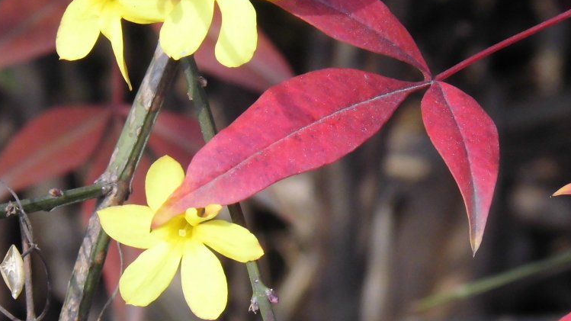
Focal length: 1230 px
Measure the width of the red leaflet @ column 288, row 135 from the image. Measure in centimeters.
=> 1.3 centimeters
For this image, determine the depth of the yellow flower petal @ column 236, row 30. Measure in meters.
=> 0.179 meters
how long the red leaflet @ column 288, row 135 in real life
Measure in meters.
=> 0.043 meters
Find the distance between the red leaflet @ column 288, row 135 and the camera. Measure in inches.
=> 7.1 inches
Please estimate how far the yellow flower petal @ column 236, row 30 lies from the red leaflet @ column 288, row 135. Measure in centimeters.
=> 1.7 centimeters
